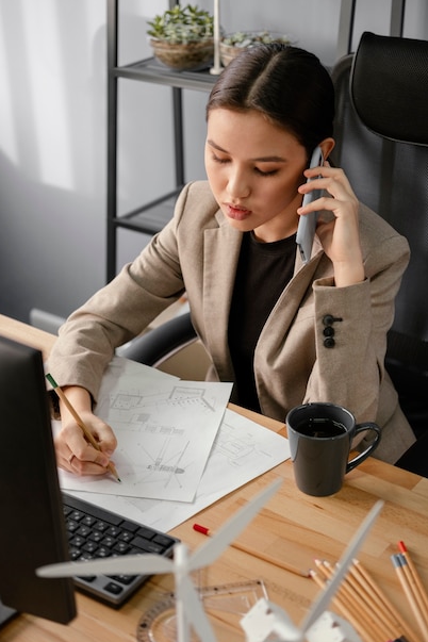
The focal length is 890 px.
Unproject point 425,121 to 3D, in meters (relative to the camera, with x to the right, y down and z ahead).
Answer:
(0.35, -0.33, 1.46)

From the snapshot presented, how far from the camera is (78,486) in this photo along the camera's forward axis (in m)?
1.17

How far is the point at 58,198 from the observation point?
3.06m

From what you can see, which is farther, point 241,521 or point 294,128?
point 294,128

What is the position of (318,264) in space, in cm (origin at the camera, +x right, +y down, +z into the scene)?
(17, -9, 147)

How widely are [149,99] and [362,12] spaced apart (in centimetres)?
75

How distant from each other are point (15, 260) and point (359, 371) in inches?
86.3

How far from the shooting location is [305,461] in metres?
1.13

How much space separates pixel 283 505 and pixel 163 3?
1771mm

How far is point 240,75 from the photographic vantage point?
53.7 inches

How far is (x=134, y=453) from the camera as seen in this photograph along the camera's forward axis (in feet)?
4.07

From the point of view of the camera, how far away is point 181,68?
225cm

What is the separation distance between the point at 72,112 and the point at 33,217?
47 cm

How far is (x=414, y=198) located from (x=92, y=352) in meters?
0.62

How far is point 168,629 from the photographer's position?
928mm

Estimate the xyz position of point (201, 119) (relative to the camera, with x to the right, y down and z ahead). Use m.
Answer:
(-0.04, -0.58, 2.56)

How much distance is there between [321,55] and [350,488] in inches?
56.6

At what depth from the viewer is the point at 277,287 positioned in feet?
5.19

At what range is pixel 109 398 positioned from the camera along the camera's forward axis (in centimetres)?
138

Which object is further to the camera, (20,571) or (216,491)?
(216,491)

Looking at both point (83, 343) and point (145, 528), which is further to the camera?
point (83, 343)

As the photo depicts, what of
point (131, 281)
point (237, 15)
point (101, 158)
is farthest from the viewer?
point (101, 158)

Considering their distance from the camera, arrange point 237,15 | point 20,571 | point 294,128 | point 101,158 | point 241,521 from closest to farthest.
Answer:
1. point 241,521
2. point 20,571
3. point 294,128
4. point 237,15
5. point 101,158
